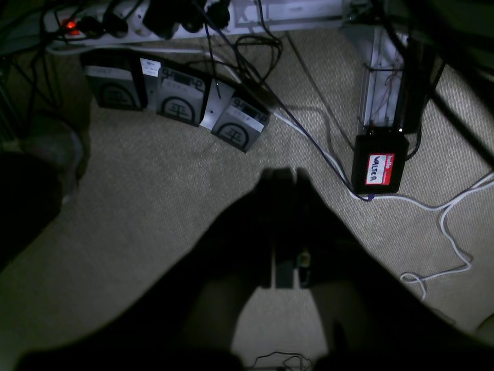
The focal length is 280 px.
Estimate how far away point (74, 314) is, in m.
1.196
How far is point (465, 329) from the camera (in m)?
1.110
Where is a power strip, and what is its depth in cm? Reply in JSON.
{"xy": [138, 20], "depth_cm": 43.8}
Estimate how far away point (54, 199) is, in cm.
67.1
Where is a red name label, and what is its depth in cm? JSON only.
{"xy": [379, 165], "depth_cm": 59.3}
